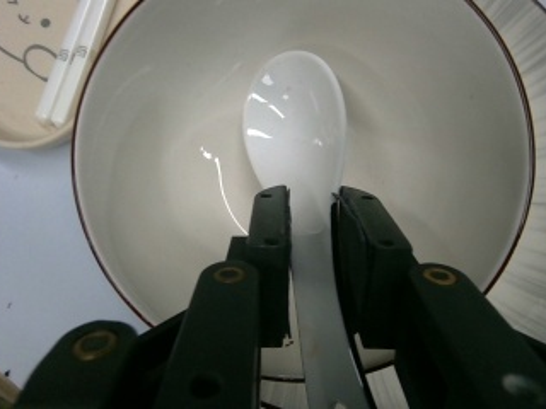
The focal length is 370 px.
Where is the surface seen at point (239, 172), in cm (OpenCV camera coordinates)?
(-1.3, -1.3, 15.2)

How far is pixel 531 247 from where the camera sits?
14.1 cm

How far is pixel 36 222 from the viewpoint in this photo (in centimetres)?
17.0

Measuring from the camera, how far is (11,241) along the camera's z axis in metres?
0.170

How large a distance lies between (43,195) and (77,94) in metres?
0.049

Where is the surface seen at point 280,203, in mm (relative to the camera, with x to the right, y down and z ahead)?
(2, 0, 96)

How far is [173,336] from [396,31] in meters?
0.104

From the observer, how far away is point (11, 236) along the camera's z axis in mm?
170

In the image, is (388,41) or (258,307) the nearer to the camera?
(258,307)

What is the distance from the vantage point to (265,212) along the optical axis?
3.58 inches

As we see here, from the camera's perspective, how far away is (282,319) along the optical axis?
0.078 m

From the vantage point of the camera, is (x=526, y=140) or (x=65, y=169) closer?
(x=526, y=140)

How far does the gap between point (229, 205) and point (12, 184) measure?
10.4 cm

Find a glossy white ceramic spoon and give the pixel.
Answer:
(296,128)

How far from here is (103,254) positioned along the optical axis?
0.318ft

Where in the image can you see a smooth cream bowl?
[451,128]

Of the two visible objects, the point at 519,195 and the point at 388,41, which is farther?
the point at 388,41

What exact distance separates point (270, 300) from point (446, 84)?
0.275 feet

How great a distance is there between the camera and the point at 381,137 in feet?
0.482
